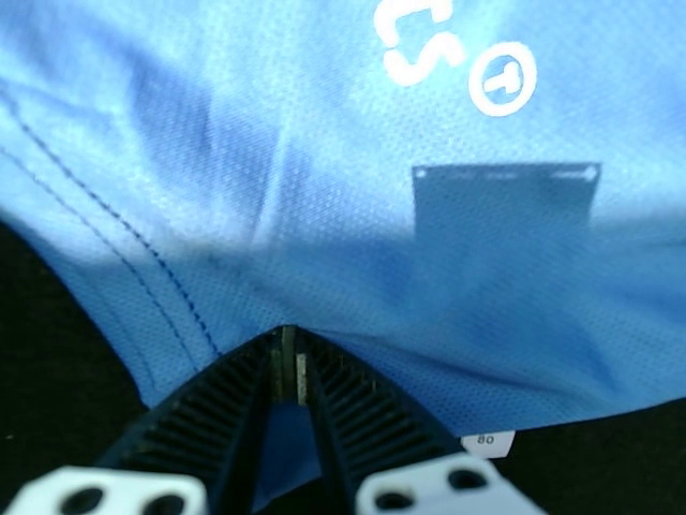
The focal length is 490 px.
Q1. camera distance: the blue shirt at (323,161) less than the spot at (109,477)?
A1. nope

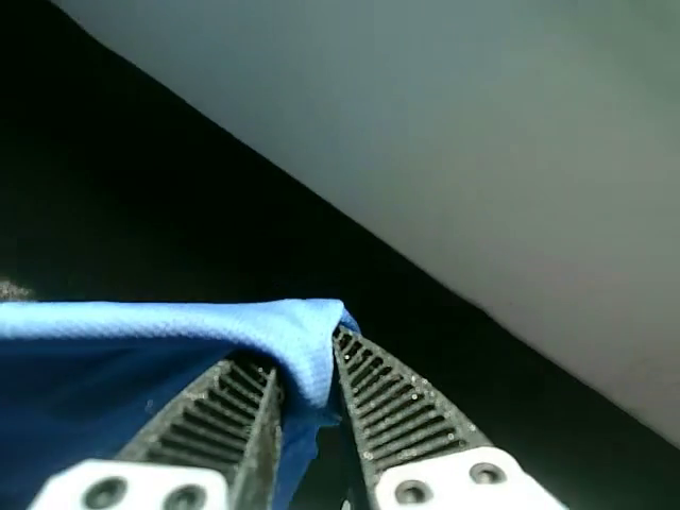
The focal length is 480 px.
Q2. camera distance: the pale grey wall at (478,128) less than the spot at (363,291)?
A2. yep

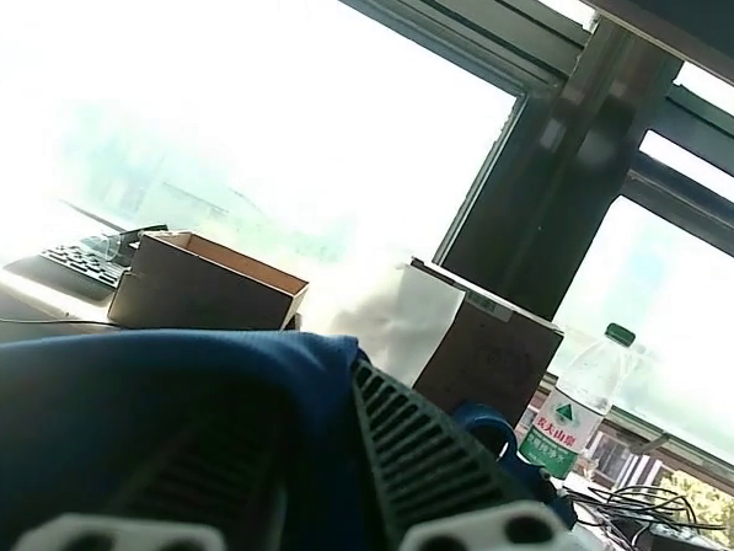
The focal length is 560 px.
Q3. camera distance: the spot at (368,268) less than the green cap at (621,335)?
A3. nope

